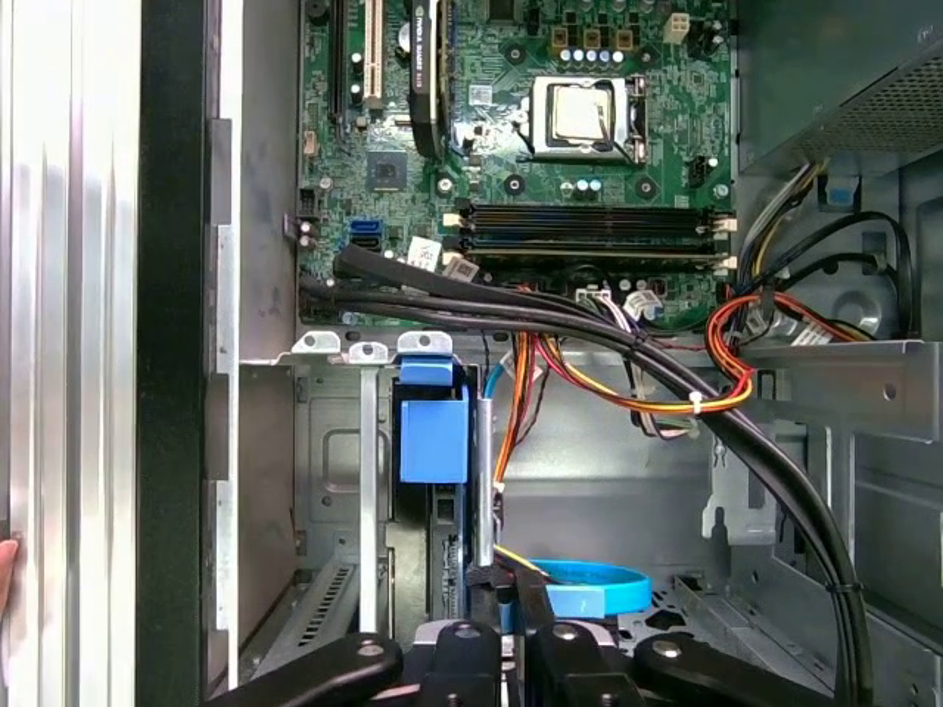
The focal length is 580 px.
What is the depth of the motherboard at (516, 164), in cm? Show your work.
Real span ≈ 24.4 cm
Opposite edges: (299, 164), (730, 164)
Span in the image = 730 - 299 = 431 px
Distance from the camera = focal length · real span / span in the image = 580 · 24.4 / 431 = 32.8 cm
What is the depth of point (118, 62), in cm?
33.8
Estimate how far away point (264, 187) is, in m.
0.270
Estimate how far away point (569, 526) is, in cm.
34.1
